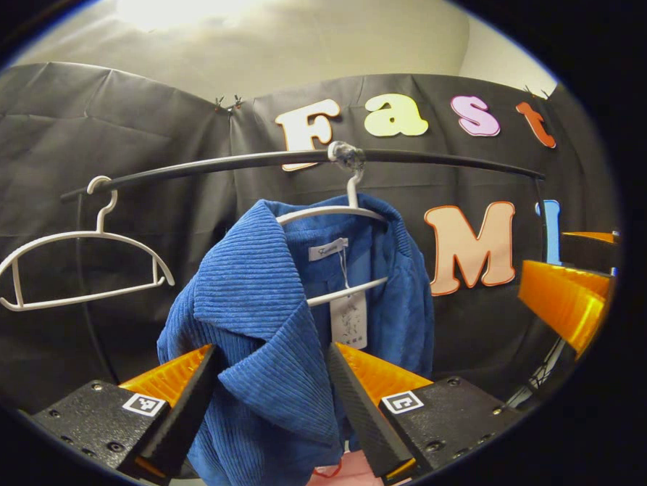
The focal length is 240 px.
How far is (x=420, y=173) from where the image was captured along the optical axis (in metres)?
0.718

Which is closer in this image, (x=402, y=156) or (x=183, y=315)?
(x=183, y=315)

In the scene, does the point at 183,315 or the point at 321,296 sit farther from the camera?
the point at 321,296

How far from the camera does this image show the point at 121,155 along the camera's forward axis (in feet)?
1.565

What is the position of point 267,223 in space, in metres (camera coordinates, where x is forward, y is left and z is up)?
(0.164, 0.040, 0.016)

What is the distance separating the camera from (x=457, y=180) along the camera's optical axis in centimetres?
67.6

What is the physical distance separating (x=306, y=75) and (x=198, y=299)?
136.4 cm

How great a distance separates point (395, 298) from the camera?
27.1 centimetres

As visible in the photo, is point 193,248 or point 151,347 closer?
point 151,347

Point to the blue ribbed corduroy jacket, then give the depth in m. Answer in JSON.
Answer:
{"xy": [273, 325], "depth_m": 0.127}

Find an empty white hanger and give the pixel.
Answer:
[74,267]

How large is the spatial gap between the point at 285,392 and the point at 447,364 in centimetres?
84.8

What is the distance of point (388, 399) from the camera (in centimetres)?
6.7

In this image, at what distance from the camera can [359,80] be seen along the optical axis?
825 millimetres

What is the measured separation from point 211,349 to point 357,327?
207 millimetres

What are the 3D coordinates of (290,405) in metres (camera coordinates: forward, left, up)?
(0.107, 0.012, -0.112)

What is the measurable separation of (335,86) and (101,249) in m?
1.195

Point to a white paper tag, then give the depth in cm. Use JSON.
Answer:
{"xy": [349, 319], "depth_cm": 27.7}

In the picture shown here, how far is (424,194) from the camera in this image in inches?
28.02

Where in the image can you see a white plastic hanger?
[343, 209]

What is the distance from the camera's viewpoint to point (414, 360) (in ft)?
0.871

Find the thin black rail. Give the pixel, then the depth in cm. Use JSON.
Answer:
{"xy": [244, 163], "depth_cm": 24.2}
